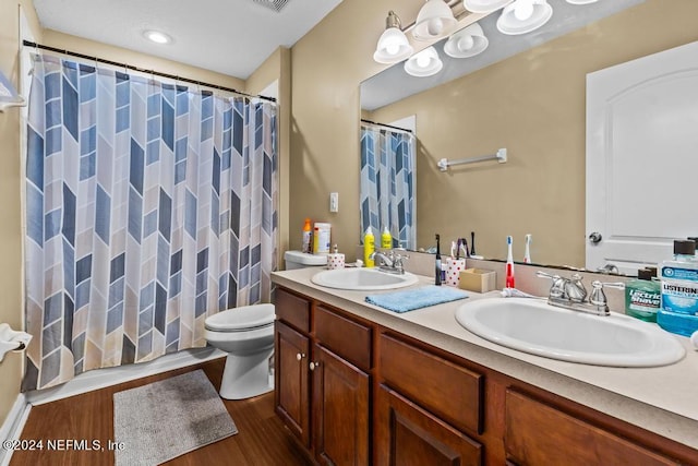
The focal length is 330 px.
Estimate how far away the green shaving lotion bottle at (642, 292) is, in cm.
87.1
